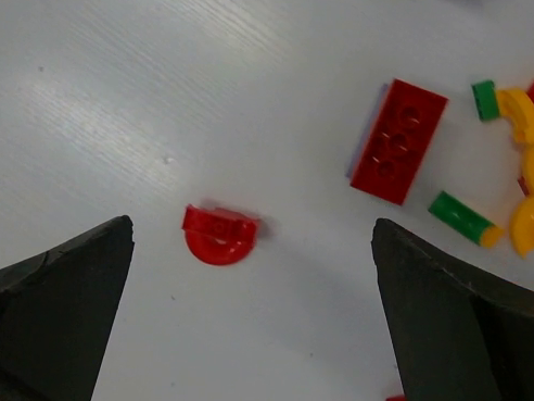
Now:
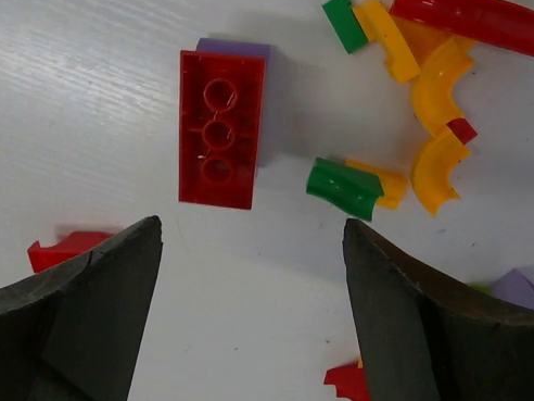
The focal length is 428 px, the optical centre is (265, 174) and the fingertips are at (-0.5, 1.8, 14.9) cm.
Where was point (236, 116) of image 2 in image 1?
[414, 134]
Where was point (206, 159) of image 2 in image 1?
[381, 159]
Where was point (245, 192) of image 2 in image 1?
[401, 192]
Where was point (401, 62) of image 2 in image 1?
[532, 128]
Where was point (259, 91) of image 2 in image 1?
[437, 120]
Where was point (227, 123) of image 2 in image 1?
[407, 137]
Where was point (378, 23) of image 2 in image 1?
[519, 99]
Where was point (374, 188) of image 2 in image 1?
[484, 221]
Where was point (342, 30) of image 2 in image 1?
[483, 103]
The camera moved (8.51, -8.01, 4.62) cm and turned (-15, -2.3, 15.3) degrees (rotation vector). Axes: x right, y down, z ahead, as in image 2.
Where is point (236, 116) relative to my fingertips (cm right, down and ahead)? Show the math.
Same point in image 1: (414, 134)
Lens distortion: small
Without the rotation = (414, 134) rotated by (15, 2.3, -15.3) degrees = (412, -30)
Shift in x = 412 − 236 = 176 px
Pixels from centre = 412 − 265 = 147 px
Depth = (focal length × move right − pixels from centre × move ahead) ÷ shift = (428 × 8.51 − 147 × 4.62) ÷ 176 = (3642.28 − 679.14) ÷ 176 = 2963.14 ÷ 176 = 16.8 cm
Right of the camera = (x − centre x) × depth ÷ focal length = (236 − 265) × 16.8 ÷ 428 = -1.1 cm
Down from the camera = (y − centre y) × depth ÷ focal length = (116 − 174) × 16.8 ÷ 428 = -2.3 cm
From the fingertips = (right, down, depth) − fingertips = (-1.1, -2.3, 16.8) − (-0.5, 1.8, 14.9) = (-0.6, -4.1, 1.9) cm
Would the fingertips close on that exact spot? no
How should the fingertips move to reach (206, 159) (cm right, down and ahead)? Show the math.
Same point in image 1: (381, 159)
Lens distortion: small
Without the rotation = (381, 159) rotated by (15, 2.3, -15.3) degrees = (382, 8)
Shift in x = 382 − 206 = 176 px
Pixels from centre = 382 − 265 = 117 px
Depth = (focal length × move right − pixels from centre × move ahead) ÷ shift = (428 × 8.51 − 117 × 4.62) ÷ 176 = (3642.28 − 540.54) ÷ 176 = 3101.74 ÷ 176 = 17.6 cm
Right of the camera = (x − centre x) × depth ÷ focal length = (206 − 265) × 17.6 ÷ 428 = -2.4 cm
Down from the camera = (y − centre y) × depth ÷ focal length = (159 − 174) × 17.6 ÷ 428 = -0.6 cm
From the fingertips = (right, down, depth) − fingertips = (-2.4, -0.6, 17.6) − (-0.5, 1.8, 14.9) = (-1.9, -2.4, 2.7) cm
Would the fingertips close on that exact spot? no
